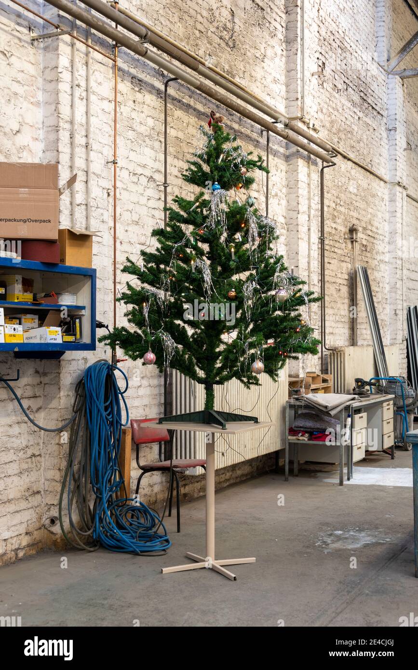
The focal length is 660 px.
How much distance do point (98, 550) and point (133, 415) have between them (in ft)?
3.84

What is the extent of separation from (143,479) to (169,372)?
2.99 feet

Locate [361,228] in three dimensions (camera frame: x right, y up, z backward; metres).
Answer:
(2.33, 1.62, -10.06)

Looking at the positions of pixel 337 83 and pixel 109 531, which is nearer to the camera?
pixel 109 531

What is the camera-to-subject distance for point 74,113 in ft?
14.7

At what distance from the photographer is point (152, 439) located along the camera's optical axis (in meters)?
4.95

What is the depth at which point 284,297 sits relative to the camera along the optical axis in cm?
400

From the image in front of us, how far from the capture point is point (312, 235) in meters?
8.06

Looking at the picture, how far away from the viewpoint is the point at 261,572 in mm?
3871

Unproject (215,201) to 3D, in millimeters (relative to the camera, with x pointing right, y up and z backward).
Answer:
(38, 806, -3967)

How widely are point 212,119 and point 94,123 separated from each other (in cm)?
93

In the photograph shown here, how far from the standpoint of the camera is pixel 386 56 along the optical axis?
10836 millimetres

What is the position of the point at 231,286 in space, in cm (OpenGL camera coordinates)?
(14, 30, -398)

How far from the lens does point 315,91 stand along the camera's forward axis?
823cm

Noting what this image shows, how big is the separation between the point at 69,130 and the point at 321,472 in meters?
4.62

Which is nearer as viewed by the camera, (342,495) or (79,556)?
(79,556)

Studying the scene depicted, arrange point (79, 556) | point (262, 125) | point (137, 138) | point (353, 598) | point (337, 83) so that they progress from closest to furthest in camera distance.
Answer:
point (353, 598) → point (79, 556) → point (137, 138) → point (262, 125) → point (337, 83)

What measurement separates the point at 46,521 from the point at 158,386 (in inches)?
60.2

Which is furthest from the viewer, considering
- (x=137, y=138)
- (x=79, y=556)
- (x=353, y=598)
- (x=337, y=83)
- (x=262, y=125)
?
(x=337, y=83)

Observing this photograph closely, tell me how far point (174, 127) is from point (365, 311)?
209 inches

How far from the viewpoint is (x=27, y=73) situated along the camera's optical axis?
4297 mm

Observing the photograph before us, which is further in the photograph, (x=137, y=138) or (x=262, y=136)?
(x=262, y=136)
